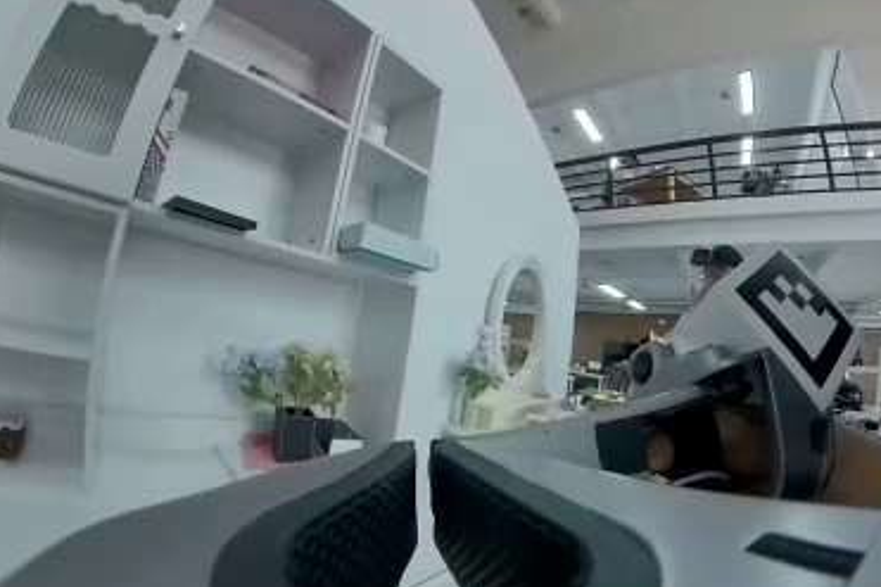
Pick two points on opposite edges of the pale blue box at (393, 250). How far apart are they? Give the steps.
Actual size ≈ 26.2 cm
Opposite edges: (338, 232), (437, 265)
Apparent size = √((437 − 338)² + (265 − 232)²) = 104 px
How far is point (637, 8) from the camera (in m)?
3.90
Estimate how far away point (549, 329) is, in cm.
205.0
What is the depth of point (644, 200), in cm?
397.4
